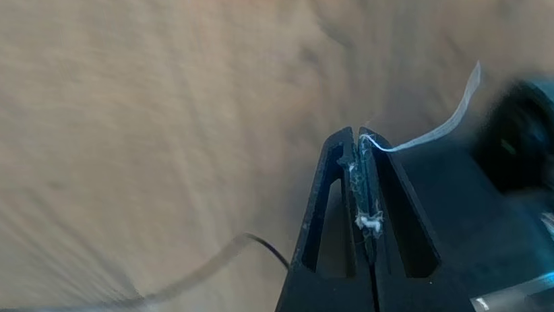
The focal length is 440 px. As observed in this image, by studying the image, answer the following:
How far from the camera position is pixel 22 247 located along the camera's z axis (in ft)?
2.08

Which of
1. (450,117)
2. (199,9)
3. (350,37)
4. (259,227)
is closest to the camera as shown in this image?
(199,9)

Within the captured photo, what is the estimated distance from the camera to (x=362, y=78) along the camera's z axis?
1.533 feet

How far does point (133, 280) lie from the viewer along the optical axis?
73.1 cm

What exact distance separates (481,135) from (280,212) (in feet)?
0.98

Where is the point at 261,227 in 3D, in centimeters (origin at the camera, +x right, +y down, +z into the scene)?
(-2.2, 10.9, 66.3)

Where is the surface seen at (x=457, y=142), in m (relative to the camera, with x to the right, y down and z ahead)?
(0.242, -0.018, 0.562)

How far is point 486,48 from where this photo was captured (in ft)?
1.48

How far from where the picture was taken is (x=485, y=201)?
16.06 inches

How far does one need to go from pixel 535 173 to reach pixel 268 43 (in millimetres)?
303

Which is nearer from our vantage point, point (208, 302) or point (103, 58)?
point (103, 58)

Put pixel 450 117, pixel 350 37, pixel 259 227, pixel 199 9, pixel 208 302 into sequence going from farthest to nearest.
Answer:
pixel 208 302 > pixel 259 227 > pixel 450 117 > pixel 350 37 > pixel 199 9

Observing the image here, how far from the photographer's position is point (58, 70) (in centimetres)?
42.3

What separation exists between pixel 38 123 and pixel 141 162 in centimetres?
11.1

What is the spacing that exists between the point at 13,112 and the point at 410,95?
0.42 meters

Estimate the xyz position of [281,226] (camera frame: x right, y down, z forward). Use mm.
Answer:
(7, 108, 665)

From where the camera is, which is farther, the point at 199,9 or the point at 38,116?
the point at 38,116

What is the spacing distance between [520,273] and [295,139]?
288 mm

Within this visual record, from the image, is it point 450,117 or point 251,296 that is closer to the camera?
point 450,117

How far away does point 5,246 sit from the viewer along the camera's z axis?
63.2cm

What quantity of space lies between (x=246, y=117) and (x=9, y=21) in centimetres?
22.8

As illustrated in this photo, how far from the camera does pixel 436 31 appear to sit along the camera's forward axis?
0.43m

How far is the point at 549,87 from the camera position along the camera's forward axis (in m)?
0.43
